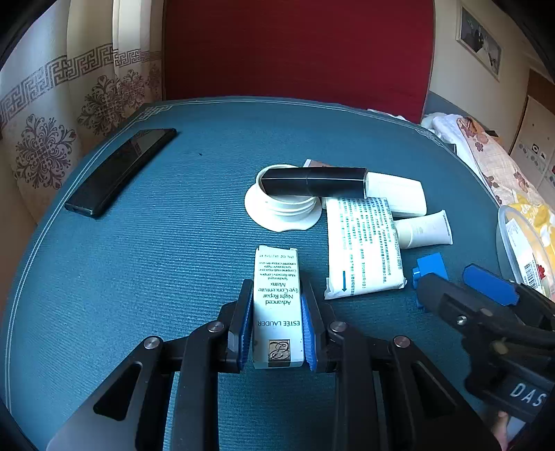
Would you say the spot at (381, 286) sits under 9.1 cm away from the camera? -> nope
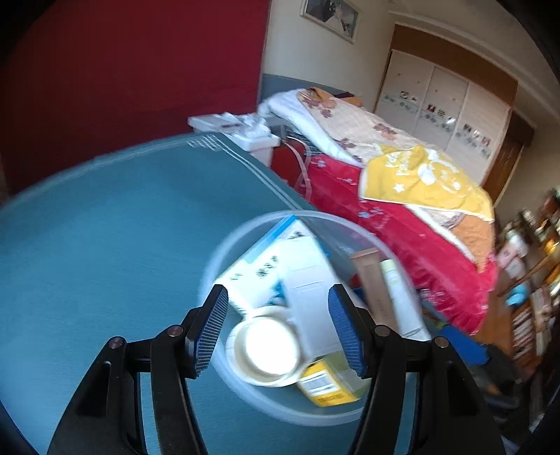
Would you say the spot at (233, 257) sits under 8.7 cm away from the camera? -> nope
